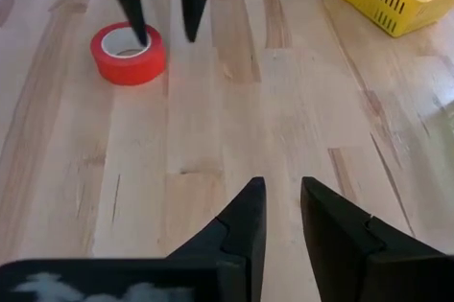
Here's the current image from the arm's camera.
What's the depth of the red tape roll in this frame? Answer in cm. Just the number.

27.2

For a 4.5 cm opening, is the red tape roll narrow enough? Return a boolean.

false

